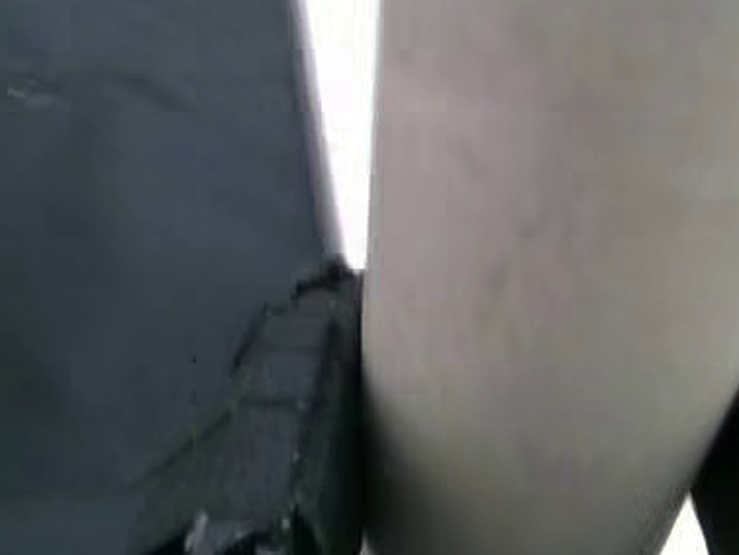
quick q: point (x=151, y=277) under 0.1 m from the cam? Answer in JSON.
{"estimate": false}
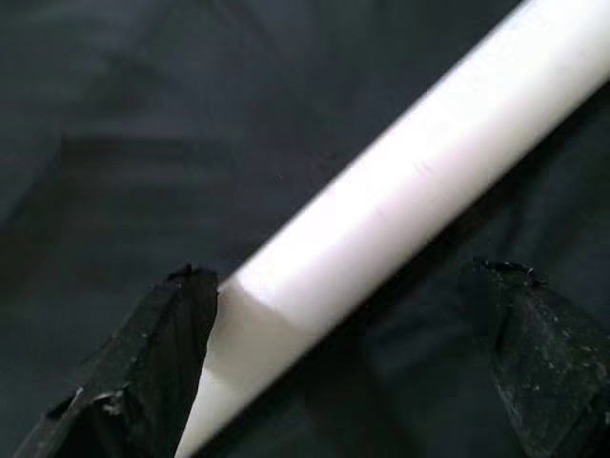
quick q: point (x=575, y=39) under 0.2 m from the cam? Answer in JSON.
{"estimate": true}
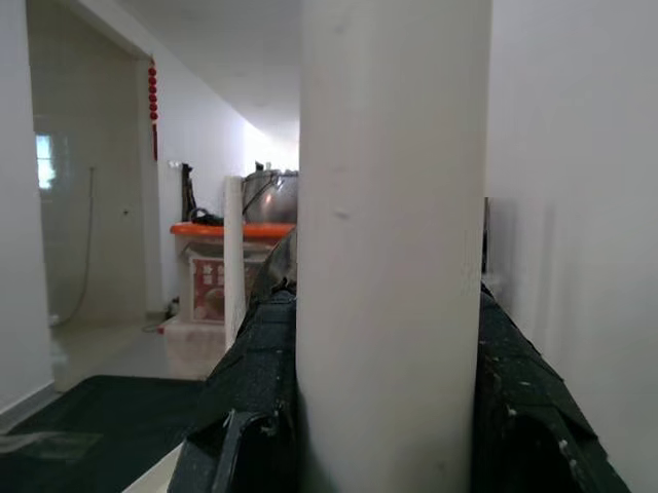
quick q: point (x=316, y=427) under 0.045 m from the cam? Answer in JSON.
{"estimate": false}
